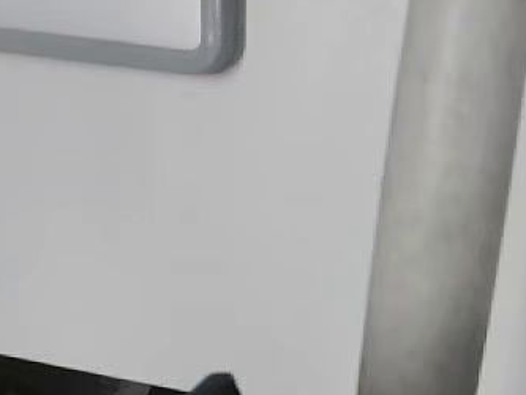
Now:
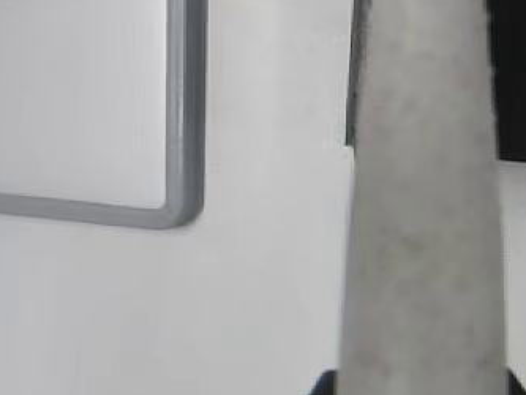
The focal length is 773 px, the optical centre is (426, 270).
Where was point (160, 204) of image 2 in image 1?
[193, 46]
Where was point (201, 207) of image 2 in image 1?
[242, 49]
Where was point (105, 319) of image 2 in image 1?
[139, 178]
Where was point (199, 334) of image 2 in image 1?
[242, 197]
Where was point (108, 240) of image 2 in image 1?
[138, 88]
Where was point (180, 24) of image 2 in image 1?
out of view
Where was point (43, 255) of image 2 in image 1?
[69, 103]
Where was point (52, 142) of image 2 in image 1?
out of view
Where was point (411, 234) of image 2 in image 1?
moved
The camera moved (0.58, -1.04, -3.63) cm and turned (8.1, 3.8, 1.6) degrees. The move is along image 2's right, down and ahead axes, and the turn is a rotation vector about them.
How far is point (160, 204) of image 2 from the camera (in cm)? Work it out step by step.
In image 1: (193, 46)
Lens distortion: small
With the camera's turn undone = (193, 46) rotated by (-8.1, -3.8, -1.6) degrees = (139, 164)
Shift in y = 164 - 204 = -40 px
Pixels from centre = 164 - 270 = -106 px
Depth = (focal length · move down - pixels from centre · move ahead) / shift = (773 · (-1.04) - (-106) · (-3.63)) / (-40) = (-803.92 - 384.78) / (-40) = -1188.7 / (-40) = 29.7 cm
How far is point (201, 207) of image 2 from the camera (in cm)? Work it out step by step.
In image 1: (242, 49)
Lens distortion: small
With the camera's turn undone = (242, 49) rotated by (-8.1, -3.8, -1.6) degrees = (189, 166)
Shift in y = 166 - 207 = -41 px
Pixels from centre = 166 - 270 = -104 px
Depth = (focal length · move down - pixels from centre · move ahead) / shift = (773 · (-1.04) - (-104) · (-3.63)) / (-41) = (-803.92 - 377.52) / (-41) = -1181.44 / (-41) = 28.8 cm
